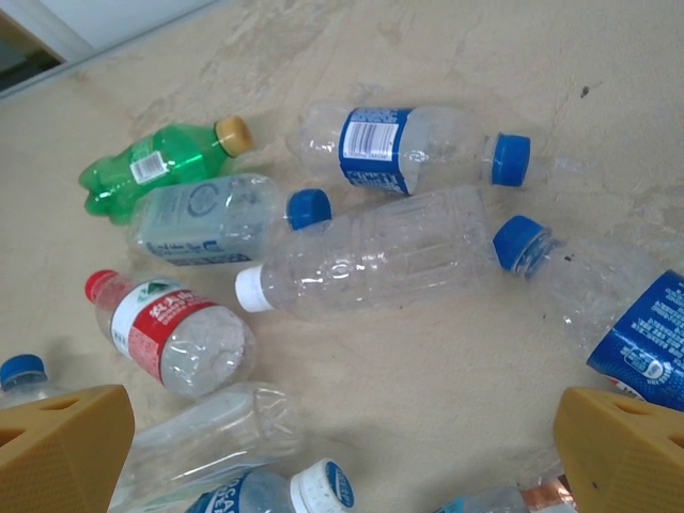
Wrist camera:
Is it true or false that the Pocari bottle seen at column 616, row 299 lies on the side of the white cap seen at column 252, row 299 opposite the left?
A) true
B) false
A

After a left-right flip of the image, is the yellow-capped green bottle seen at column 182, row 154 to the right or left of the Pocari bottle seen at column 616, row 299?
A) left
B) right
B

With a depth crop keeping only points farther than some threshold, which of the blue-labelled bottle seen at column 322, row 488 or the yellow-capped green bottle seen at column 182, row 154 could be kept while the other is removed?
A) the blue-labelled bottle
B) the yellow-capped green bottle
B

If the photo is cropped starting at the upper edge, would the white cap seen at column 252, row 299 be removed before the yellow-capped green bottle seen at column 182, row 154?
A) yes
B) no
B

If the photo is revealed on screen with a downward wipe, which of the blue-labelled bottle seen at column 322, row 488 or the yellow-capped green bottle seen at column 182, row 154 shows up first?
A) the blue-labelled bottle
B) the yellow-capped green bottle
B

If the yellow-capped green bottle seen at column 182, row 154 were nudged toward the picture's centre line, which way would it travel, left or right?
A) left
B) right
B

